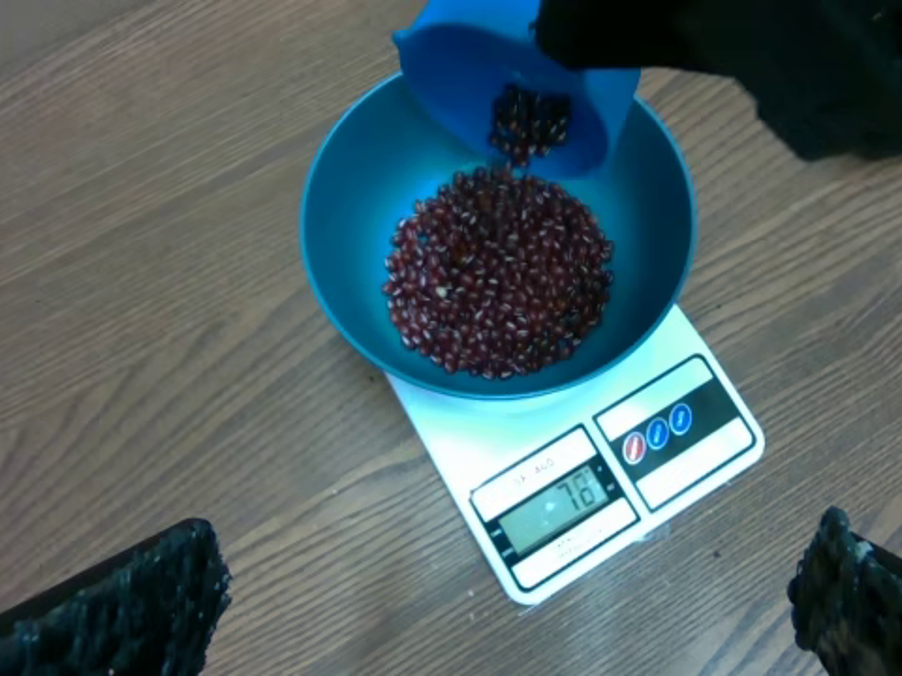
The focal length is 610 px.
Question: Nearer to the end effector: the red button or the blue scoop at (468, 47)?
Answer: blue scoop

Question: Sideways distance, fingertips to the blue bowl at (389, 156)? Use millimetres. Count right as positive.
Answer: -66

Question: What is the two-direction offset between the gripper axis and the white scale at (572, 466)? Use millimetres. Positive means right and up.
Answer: +25, -119

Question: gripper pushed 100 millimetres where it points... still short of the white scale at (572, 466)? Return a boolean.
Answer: true

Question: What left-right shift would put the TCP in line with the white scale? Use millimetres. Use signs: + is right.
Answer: +25

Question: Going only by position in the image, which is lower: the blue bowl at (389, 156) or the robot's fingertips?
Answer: the robot's fingertips

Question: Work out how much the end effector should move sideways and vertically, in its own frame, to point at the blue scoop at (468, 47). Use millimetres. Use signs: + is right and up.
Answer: -18, +70

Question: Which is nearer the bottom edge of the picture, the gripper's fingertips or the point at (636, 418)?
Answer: the gripper's fingertips

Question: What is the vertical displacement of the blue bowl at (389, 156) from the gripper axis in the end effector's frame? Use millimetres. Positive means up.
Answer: +20

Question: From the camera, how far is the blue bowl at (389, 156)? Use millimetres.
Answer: 303

